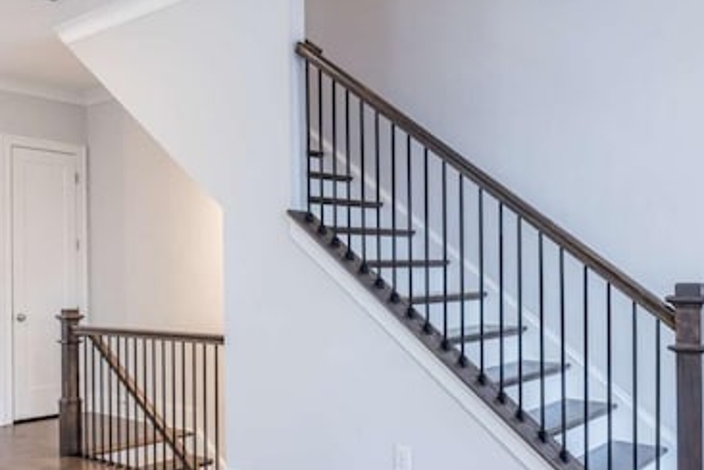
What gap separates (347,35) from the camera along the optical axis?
4.84 m

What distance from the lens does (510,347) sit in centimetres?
379

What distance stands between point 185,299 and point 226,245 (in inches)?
81.4

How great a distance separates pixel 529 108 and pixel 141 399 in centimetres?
318

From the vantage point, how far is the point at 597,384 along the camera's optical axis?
3.65 m

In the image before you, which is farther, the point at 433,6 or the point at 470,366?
the point at 433,6

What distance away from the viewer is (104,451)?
4.98 m

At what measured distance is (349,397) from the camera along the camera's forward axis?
342 cm

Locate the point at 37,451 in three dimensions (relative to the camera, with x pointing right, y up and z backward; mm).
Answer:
(-2087, -1440, -5045)

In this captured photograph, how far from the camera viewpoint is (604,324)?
366 cm

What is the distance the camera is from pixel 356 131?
4818mm

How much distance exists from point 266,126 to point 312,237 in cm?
65

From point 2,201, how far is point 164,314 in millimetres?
1540

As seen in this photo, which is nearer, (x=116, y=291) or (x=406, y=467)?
(x=406, y=467)

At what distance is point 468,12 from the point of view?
420cm

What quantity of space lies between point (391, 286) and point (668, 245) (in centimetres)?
128

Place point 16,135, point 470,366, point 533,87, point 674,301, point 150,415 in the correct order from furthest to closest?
point 16,135
point 150,415
point 533,87
point 470,366
point 674,301

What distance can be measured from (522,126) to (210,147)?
1631mm

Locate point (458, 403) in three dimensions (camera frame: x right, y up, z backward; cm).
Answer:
(43, -67, -301)

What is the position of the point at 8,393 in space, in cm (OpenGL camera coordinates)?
(-270, -125, -601)

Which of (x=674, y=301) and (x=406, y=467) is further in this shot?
(x=406, y=467)

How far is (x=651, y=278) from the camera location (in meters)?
3.51

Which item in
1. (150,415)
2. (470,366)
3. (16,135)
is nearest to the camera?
(470,366)
